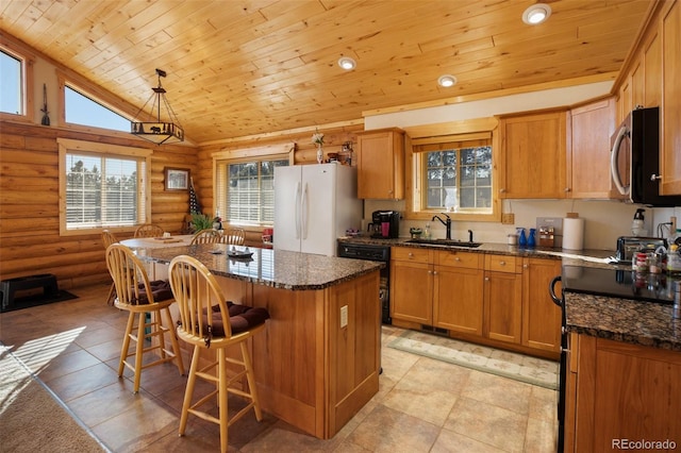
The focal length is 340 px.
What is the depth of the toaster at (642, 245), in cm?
255.7
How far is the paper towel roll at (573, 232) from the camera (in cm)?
315.2
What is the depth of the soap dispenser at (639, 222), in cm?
285.4
